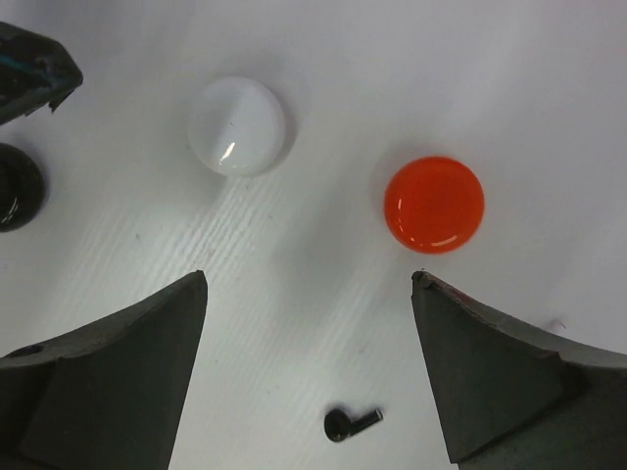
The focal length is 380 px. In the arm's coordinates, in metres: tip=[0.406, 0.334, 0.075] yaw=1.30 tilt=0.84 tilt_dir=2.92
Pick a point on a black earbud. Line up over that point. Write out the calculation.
Black earbud: at (340, 426)
Spot straight below the gripper: (315, 261)
Gap right in the picture: about 0.014 m
Gap up in the picture: about -0.091 m
Picture right, in the arm's axes = (cos(yaw), sin(yaw)) = (cos(1.30), sin(1.30)) = (0.267, 0.964)
Picture up, in the arm's axes = (-sin(yaw), cos(yaw)) = (-0.964, 0.267)
Move = gap right * picture right + gap up * picture up = 0.014 * (0.267, 0.964) + (-0.091) * (-0.964, 0.267) = (0.091, -0.011) m
New position = tip + move = (0.406, 0.334) + (0.091, -0.011) = (0.497, 0.323) m
Length of the move = sqrt(0.091^2 + (-0.011)^2) = 0.092 m
Lined up before moving (within 0.02 m)? 0.092 >= 0.02, so no
